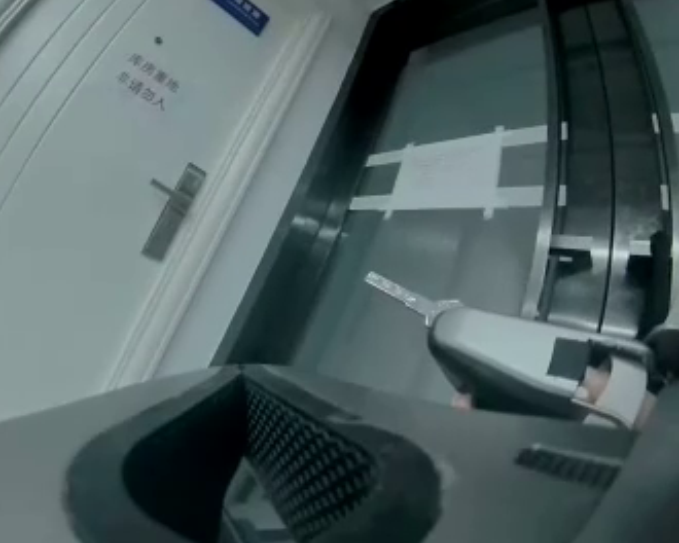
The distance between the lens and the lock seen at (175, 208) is 34.2 inches.
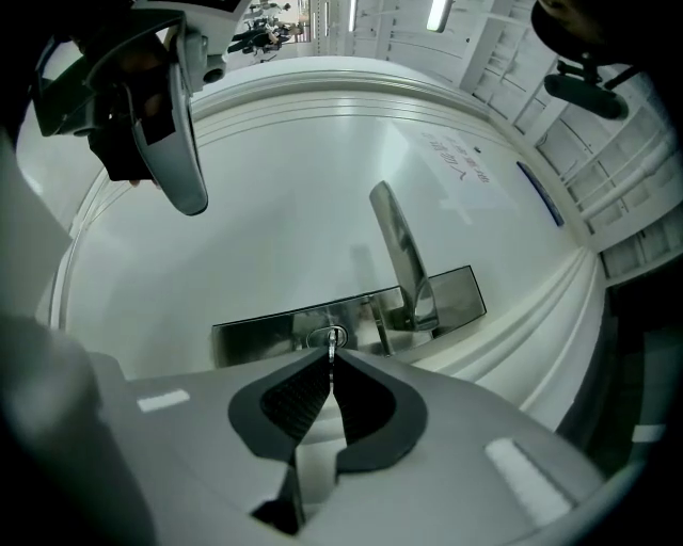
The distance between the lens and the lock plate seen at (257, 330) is 6.0 inches.
